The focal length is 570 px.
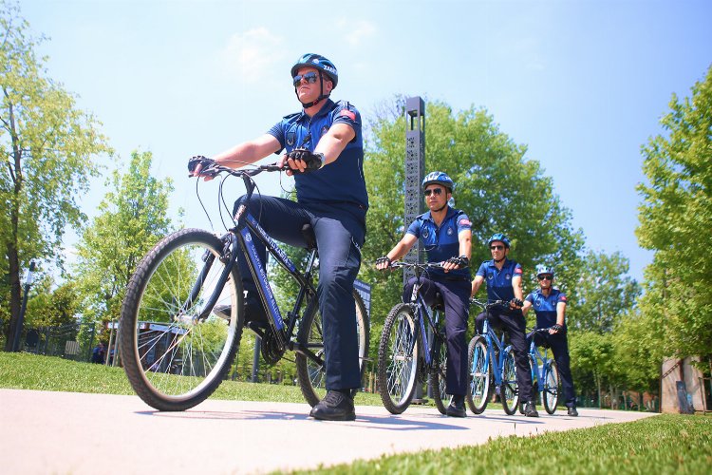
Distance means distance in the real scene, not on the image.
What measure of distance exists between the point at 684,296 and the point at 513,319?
14.9m

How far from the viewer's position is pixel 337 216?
389cm

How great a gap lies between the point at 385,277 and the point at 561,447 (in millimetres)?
25708

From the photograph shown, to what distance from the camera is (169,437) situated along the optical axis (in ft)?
7.11

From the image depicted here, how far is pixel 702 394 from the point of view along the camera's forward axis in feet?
123

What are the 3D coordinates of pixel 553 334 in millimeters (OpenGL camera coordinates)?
(3487, -1714, -10094)

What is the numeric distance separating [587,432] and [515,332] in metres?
4.09

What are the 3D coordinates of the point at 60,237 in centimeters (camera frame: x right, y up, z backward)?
(-1399, 2, -2709)

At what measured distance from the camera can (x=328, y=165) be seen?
3963 millimetres

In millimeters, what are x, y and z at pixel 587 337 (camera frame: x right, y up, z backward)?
(21789, -9441, -54000)

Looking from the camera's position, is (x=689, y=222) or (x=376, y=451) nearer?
(x=376, y=451)

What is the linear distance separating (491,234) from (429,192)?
20438 millimetres

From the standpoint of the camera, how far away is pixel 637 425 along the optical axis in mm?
5652

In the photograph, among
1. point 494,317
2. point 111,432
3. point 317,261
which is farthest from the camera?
point 494,317

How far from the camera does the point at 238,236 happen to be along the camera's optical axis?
356 centimetres

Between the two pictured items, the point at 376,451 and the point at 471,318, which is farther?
the point at 471,318

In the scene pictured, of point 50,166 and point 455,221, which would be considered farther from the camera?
point 50,166

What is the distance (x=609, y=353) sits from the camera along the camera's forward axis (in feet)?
176

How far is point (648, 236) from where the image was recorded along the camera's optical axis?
18.2 meters

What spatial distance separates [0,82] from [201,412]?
27072mm

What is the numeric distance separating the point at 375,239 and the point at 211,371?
78.2 ft

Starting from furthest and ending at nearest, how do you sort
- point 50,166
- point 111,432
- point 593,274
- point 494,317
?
point 593,274
point 50,166
point 494,317
point 111,432

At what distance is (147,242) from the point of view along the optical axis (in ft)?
94.2
